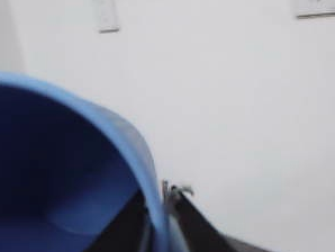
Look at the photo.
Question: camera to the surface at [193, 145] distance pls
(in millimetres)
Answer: Estimated at 1090 millimetres.

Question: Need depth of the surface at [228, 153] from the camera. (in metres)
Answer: I'd say 1.021 metres.

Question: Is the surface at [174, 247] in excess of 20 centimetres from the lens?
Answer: No

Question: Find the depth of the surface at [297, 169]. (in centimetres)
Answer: The surface at [297, 169] sits about 91.2 centimetres away.

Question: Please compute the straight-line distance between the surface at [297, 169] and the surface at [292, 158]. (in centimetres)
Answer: Around 2.2 centimetres, point to point.

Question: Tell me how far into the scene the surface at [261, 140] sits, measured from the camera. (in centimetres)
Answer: It's roughly 94.9 centimetres from the lens.

